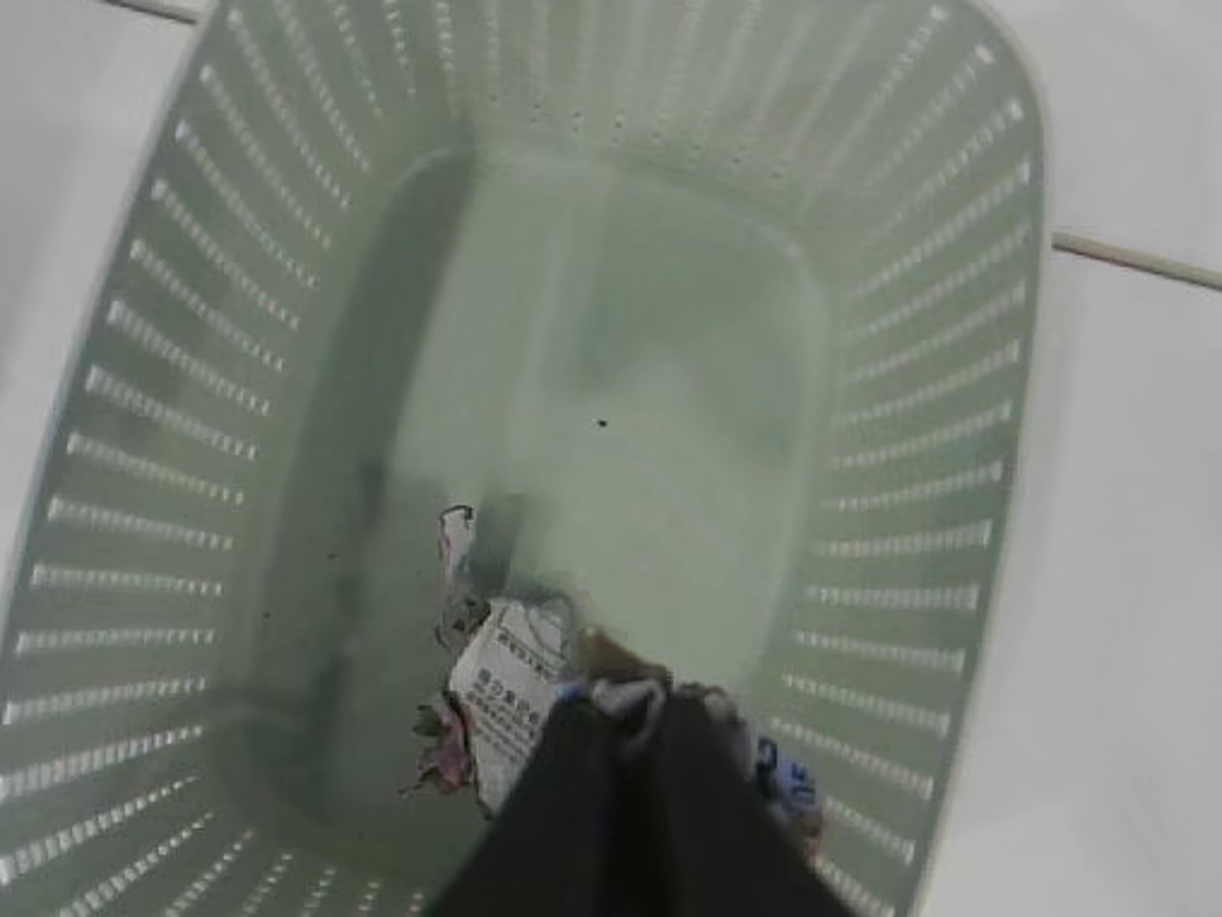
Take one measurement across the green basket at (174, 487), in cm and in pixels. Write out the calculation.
Physical span ≈ 15.9 cm
Edge pixels: (48, 443), (992, 590)
Span in pixels = √((992 − 48)² + (590 − 443)²) = 955 px
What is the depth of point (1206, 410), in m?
0.308
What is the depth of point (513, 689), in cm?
25.8
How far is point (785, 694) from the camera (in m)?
0.276
